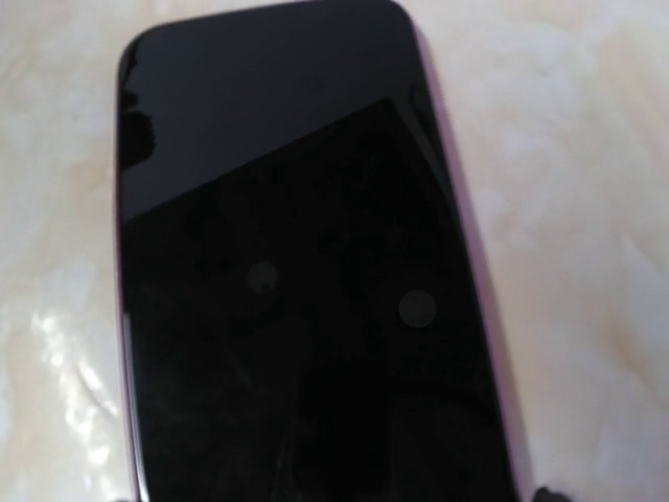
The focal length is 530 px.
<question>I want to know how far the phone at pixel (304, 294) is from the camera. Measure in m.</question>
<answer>Approx. 0.107 meters.</answer>
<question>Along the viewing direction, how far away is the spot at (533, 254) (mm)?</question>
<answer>Approx. 113 millimeters.</answer>
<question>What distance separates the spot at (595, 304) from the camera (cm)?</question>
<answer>Approx. 11.1 centimeters.</answer>
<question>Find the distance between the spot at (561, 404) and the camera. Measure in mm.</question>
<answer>Approx. 105 millimeters.</answer>
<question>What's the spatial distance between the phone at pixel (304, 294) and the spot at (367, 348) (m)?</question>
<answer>Approx. 0.017 meters.</answer>
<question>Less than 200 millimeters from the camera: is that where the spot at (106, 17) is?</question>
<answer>Yes.</answer>
